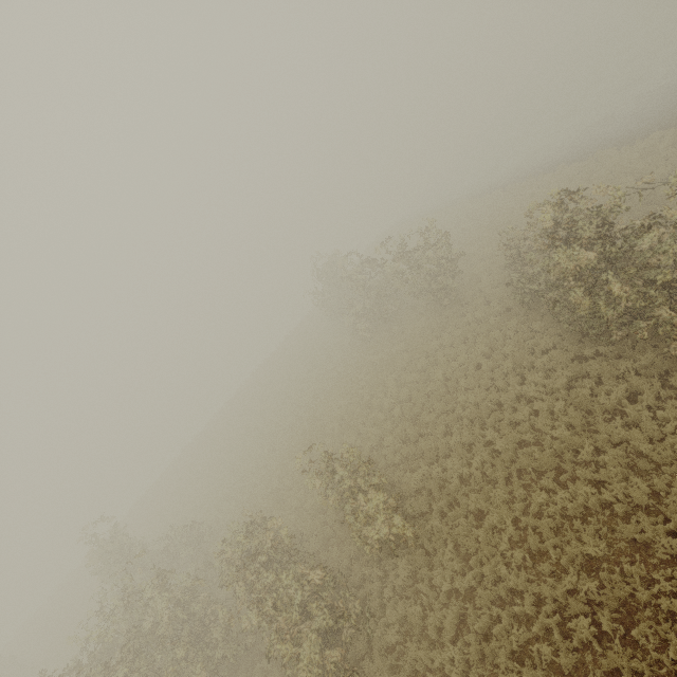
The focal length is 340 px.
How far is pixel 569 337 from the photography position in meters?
13.6

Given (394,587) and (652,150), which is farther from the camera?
(652,150)

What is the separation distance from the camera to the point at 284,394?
30.2m

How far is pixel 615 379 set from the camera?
11.3m

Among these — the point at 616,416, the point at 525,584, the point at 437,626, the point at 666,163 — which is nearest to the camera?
the point at 525,584

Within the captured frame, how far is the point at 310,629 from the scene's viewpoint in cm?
1020

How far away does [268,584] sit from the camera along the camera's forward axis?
1139 cm

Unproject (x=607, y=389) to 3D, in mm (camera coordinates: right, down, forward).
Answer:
(9127, 1739, 11477)

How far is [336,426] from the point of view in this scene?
20922mm

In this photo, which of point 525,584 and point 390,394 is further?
point 390,394

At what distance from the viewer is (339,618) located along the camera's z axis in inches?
420

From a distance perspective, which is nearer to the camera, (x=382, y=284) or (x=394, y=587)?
(x=394, y=587)

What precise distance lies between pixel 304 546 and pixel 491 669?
29.4 feet

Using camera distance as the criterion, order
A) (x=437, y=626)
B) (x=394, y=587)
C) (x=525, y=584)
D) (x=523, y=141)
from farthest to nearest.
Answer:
(x=523, y=141), (x=394, y=587), (x=437, y=626), (x=525, y=584)

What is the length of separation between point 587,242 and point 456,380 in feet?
27.1

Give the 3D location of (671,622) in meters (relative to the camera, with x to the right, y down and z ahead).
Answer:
(7.19, 6.14, 7.32)

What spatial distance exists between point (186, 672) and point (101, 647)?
5443mm
